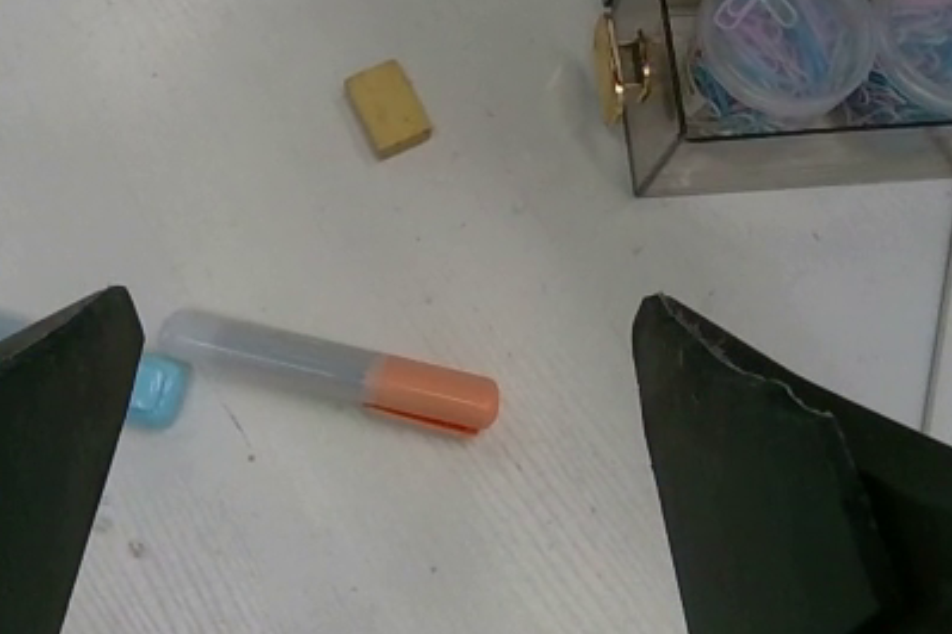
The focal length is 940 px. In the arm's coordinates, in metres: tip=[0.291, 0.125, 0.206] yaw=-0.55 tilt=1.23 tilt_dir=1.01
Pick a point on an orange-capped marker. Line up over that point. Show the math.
Orange-capped marker: pixel (452, 401)
Where the gripper would land: (387, 443)
Error right in the picture ≈ 0.022 m
Error up in the picture ≈ 0.012 m
Picture right, in the arm's axes = (cos(yaw), sin(yaw)) = (cos(-0.55), sin(-0.55)) = (0.853, -0.523)
Picture up, in the arm's axes = (-sin(yaw), cos(yaw)) = (0.523, 0.853)
Move = error right × picture right + error up × picture up = 0.022 × (0.853, -0.523) + 0.012 × (0.523, 0.853) = (0.025, -0.001) m
Target = tip + move = (0.291, 0.125) + (0.025, -0.001) = (0.316, 0.124) m
Length of the move = √(0.025² + (-0.001)²) = 0.025 m
Lined up before the move (within 0.02 m)? 0.025 ≥ 0.02, so no
